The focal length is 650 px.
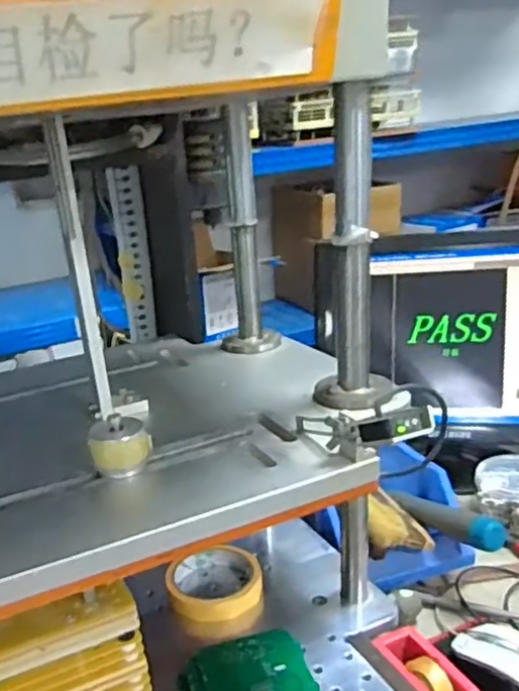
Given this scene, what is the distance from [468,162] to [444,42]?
0.424 metres

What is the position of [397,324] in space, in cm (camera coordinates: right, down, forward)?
(18.3, -2.3, 90.8)

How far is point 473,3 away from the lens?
234.6 centimetres

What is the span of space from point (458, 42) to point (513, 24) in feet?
0.657

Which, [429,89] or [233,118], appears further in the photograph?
[429,89]

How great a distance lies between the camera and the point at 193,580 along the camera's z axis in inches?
24.64

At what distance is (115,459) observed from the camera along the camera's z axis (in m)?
0.411

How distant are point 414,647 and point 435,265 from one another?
0.512 m

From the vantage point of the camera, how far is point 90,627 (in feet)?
1.240

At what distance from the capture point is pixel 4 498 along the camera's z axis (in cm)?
40.0

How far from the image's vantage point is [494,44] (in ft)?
8.152

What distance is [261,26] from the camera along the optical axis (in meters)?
0.331

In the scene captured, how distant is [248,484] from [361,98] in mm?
265

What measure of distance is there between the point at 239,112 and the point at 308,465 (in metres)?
0.340

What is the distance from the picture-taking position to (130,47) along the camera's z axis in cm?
30.7

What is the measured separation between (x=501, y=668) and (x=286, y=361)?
0.338 metres

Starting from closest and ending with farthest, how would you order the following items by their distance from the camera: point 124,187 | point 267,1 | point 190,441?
point 267,1
point 190,441
point 124,187

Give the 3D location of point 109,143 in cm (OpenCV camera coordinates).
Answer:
(-14.4, -18.7, 63.6)

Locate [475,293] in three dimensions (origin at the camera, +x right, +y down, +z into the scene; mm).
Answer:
(278, -62, 894)

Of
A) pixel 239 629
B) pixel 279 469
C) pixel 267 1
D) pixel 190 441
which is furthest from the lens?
pixel 239 629

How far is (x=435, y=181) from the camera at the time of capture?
2.358 meters

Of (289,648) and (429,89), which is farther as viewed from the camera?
(429,89)

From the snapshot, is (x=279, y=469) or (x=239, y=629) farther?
(x=239, y=629)
